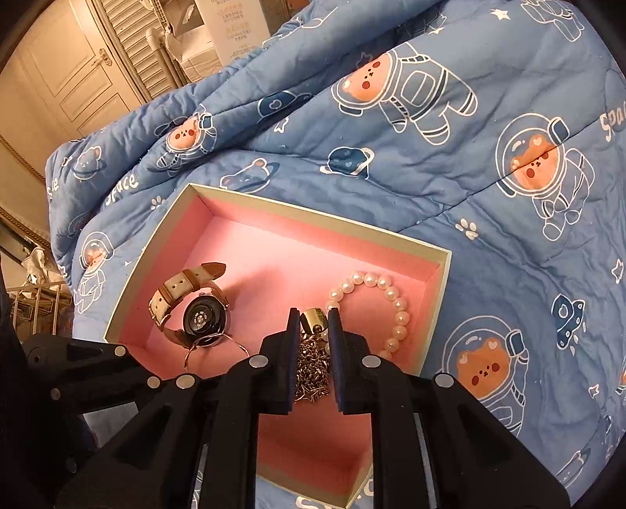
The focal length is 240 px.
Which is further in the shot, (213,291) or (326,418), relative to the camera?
(213,291)

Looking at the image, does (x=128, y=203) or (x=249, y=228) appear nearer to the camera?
(x=249, y=228)

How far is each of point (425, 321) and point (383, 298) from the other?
0.141 ft

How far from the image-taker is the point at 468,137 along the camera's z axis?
0.435 feet

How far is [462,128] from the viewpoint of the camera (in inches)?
5.13

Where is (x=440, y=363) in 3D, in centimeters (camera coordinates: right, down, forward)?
(8.4, 7.2, 12.9)

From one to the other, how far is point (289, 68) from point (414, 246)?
0.18 m

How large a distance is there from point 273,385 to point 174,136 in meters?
0.27

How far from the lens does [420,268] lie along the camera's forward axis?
0.14 metres

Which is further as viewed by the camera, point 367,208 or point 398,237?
point 367,208

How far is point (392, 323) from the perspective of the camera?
0.15 m

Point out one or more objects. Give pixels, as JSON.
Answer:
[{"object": "gold ring", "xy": [315, 317]}]

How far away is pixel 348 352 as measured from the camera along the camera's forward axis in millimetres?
86

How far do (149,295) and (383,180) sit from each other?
22.1 cm

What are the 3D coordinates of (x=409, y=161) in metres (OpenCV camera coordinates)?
(0.077, -0.072, 0.170)

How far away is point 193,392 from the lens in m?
0.06

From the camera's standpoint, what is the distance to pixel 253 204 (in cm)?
16.3

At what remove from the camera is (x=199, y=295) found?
0.18m
